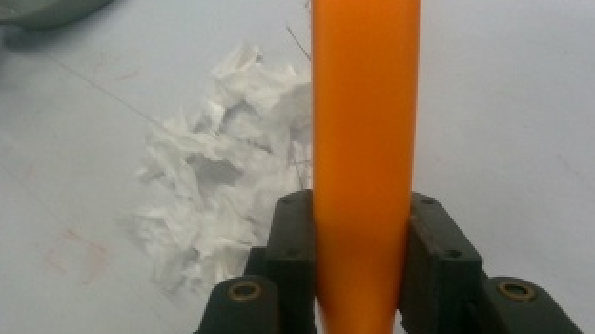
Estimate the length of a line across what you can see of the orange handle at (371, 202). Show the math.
Physical size: about 2.0 cm
Edge pixels: (315, 202), (409, 202)
Apparent size = 409 - 315 = 94 px
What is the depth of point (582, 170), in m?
0.190
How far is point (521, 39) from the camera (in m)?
0.224
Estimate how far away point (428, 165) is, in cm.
21.3
